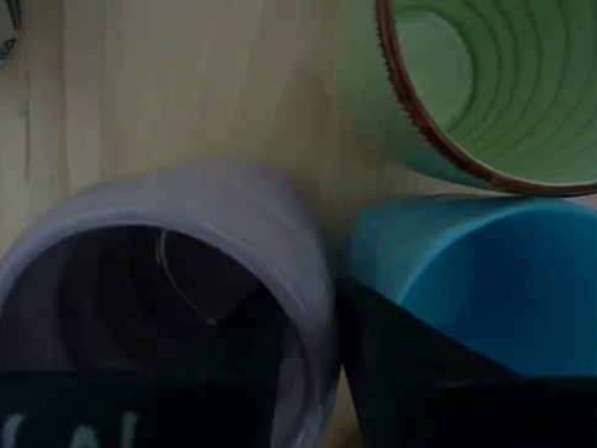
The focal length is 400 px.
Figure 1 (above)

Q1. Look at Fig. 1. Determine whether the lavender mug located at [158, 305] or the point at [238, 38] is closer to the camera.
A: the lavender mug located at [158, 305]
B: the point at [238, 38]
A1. A: the lavender mug located at [158, 305]

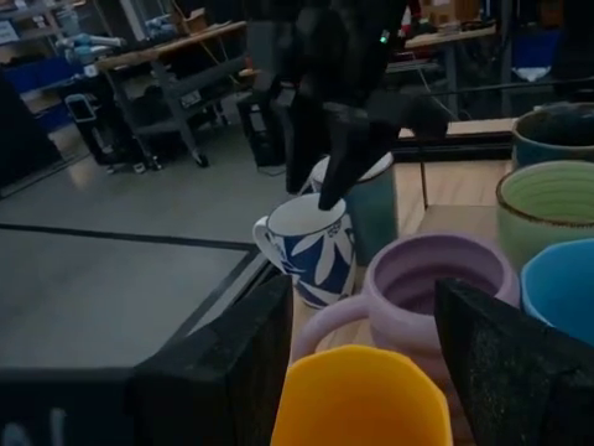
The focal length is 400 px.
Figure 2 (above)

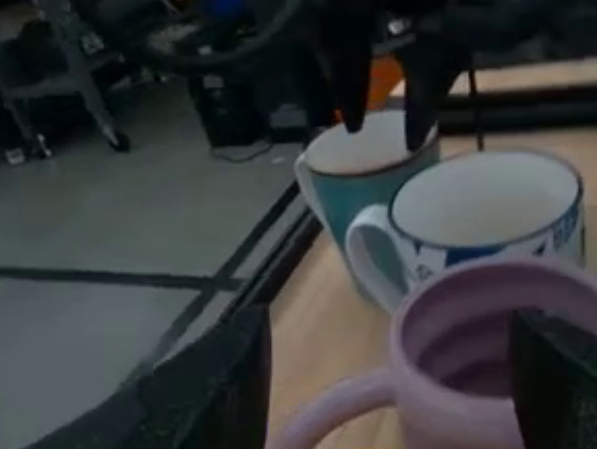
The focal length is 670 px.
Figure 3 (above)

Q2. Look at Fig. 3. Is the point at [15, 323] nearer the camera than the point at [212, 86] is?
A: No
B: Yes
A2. B: Yes

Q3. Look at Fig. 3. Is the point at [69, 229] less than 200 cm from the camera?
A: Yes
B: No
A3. B: No

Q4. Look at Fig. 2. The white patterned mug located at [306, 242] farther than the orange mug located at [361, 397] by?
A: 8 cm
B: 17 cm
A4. B: 17 cm

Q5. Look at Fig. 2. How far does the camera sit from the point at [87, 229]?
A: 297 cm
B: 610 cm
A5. A: 297 cm

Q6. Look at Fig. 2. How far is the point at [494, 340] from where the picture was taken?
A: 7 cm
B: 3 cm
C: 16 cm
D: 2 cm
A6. A: 7 cm

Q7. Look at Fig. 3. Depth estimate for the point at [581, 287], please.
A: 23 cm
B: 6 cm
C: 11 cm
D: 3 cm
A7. A: 23 cm

